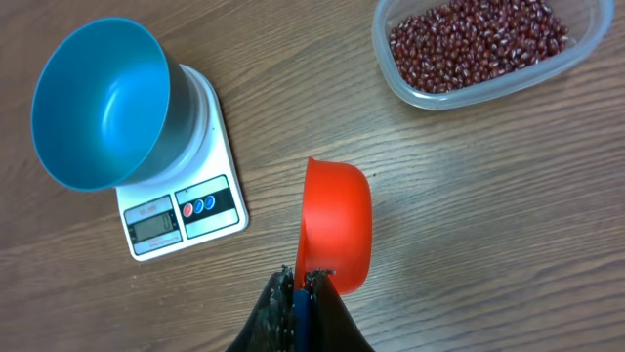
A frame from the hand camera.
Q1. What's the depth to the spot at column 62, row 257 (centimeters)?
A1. 41.9 cm

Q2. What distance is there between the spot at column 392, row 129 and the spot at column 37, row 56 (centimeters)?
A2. 54.3 cm

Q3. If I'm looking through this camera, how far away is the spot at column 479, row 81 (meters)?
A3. 0.258 m

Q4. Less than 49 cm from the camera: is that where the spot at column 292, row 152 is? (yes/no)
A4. yes

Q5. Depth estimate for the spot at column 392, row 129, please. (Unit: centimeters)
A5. 32.3 cm

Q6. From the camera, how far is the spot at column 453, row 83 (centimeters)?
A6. 26.2 cm

